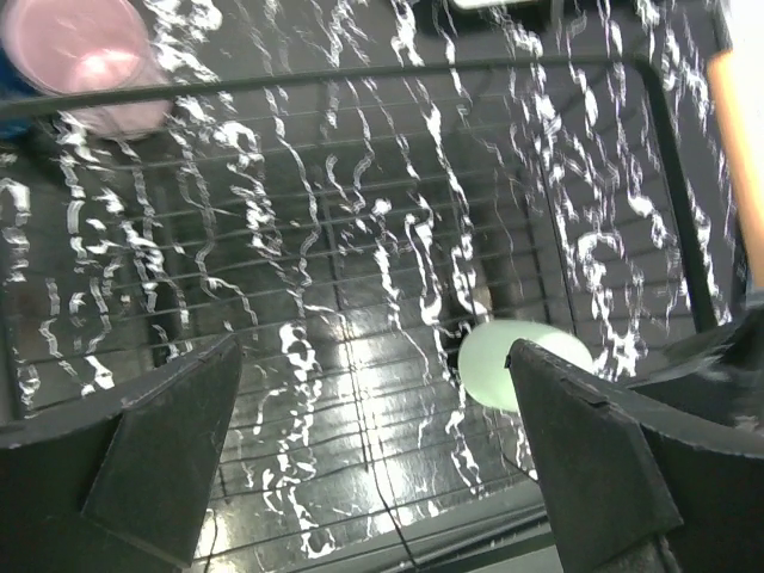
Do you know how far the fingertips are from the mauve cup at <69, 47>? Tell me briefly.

38.5 centimetres, roughly.

